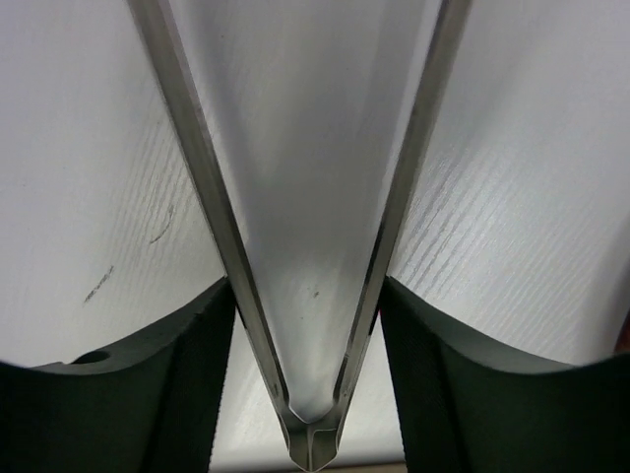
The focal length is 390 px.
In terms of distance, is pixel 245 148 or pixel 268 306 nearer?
pixel 245 148

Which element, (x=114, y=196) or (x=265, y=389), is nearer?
(x=114, y=196)

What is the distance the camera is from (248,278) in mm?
152

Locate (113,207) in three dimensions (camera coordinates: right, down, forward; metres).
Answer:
(-0.074, -0.011, 0.141)

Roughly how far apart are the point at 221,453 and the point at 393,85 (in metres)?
0.192

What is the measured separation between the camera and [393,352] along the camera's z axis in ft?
0.408

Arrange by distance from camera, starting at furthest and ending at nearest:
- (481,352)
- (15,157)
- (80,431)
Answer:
(15,157) > (481,352) > (80,431)

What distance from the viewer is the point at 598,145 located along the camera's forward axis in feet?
0.417

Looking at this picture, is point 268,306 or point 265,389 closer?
point 268,306

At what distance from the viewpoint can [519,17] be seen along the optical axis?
112 millimetres

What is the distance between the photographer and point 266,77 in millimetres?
121

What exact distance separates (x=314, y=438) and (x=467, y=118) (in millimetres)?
160

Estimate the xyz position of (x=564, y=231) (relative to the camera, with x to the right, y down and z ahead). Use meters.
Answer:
(0.091, -0.003, 0.140)

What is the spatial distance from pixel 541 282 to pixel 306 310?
93 mm

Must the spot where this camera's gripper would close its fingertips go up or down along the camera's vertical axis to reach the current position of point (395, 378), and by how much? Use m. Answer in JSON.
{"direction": "down", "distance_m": 0.026}

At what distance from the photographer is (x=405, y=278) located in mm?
150

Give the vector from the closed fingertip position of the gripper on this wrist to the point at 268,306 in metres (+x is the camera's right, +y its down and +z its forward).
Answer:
(-0.016, 0.010, 0.009)

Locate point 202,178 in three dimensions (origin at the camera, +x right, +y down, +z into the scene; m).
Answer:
(-0.040, -0.021, 0.135)

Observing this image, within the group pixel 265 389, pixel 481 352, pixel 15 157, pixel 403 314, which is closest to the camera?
pixel 481 352

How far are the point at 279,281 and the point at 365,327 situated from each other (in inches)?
1.64

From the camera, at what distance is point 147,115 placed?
126 millimetres

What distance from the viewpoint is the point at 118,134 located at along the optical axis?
129 millimetres

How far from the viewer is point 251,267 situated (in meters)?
0.150

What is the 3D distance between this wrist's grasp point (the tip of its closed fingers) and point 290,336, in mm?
29

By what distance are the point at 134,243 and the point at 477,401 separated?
0.130m

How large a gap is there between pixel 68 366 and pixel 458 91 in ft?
0.407

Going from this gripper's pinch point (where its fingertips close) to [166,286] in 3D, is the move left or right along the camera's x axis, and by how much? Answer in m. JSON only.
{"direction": "left", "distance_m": 0.056}
